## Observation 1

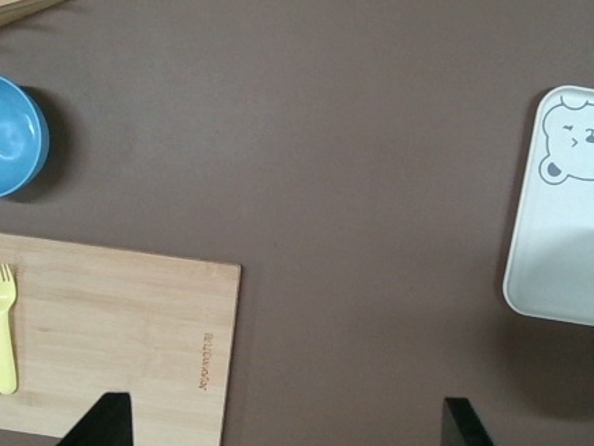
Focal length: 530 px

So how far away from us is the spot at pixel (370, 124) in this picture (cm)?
60.1 centimeters
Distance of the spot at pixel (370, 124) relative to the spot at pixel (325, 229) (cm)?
13.1 centimeters
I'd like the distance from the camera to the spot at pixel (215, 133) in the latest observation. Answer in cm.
61.3 centimeters
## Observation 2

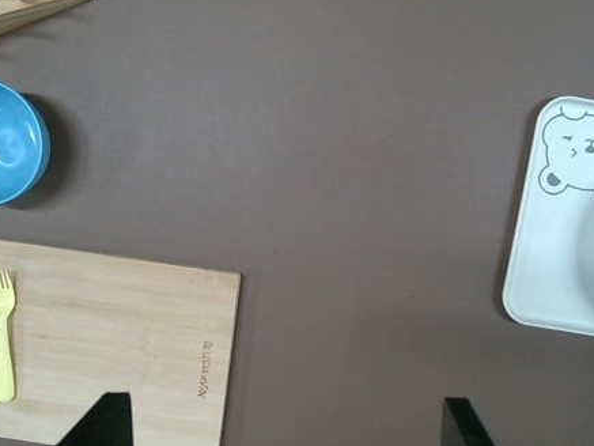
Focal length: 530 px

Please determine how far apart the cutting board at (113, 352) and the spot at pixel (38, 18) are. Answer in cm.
39.5 centimeters
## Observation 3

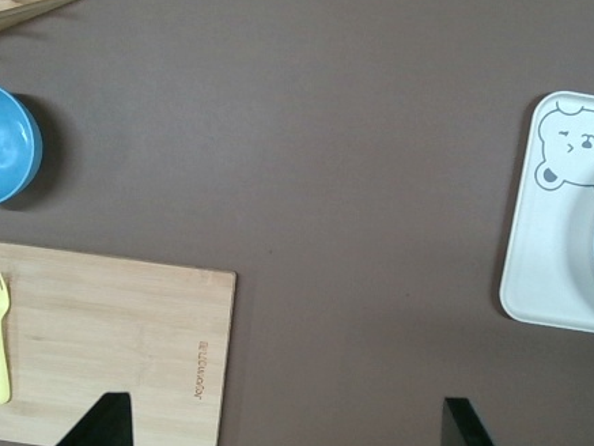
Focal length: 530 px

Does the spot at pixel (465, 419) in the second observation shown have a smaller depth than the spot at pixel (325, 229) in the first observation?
yep
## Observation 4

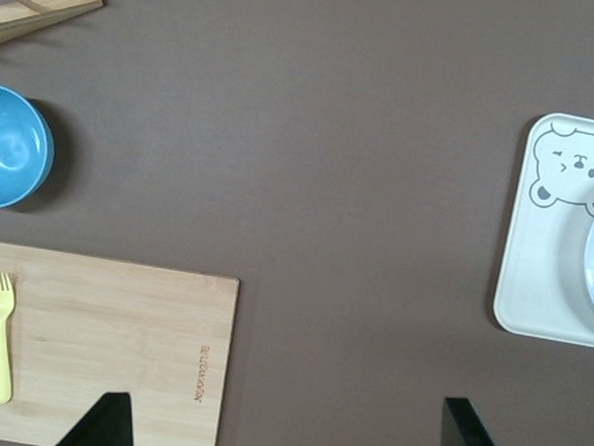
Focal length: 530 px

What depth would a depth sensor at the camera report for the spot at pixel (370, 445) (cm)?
64.0 centimeters
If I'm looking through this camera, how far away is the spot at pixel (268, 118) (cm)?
62.5 centimeters
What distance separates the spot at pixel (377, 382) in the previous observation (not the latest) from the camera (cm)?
61.9 centimeters
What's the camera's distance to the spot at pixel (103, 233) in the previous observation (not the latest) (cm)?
62.5 centimeters
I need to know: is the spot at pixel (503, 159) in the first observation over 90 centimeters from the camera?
nope
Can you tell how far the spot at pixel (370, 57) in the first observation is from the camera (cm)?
59.5 centimeters
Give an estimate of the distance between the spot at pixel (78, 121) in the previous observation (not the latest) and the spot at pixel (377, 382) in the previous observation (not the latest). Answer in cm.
46.3 centimeters
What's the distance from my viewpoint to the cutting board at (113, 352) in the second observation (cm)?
62.7 centimeters
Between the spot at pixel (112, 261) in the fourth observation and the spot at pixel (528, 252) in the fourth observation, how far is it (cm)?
49.4 centimeters
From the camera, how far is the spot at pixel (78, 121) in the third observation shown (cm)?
61.8 centimeters
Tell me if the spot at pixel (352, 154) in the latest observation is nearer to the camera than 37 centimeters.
nope
